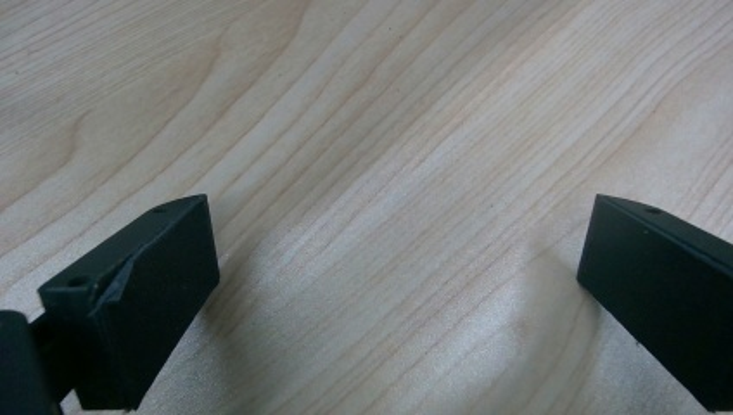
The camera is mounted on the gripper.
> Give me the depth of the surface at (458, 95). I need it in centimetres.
12.6
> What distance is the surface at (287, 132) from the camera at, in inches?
4.7
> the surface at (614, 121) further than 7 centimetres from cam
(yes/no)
yes
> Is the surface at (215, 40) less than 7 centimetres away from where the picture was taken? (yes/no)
no
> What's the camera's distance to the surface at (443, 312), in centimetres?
9.6
